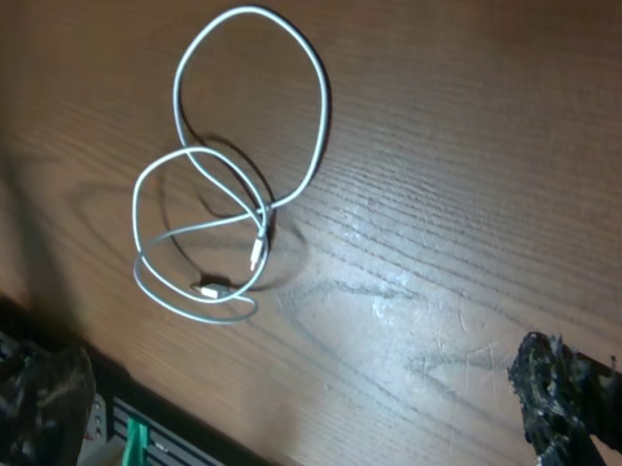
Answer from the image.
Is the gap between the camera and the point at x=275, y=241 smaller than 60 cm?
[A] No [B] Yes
B
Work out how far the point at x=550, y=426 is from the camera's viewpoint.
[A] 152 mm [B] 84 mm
B
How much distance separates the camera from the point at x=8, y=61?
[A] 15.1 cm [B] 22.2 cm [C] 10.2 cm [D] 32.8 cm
D
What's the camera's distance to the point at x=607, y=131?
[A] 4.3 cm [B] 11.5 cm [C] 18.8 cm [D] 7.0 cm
C
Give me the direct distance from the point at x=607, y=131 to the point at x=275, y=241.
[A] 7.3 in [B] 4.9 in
A
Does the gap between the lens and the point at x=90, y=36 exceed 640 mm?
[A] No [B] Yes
A
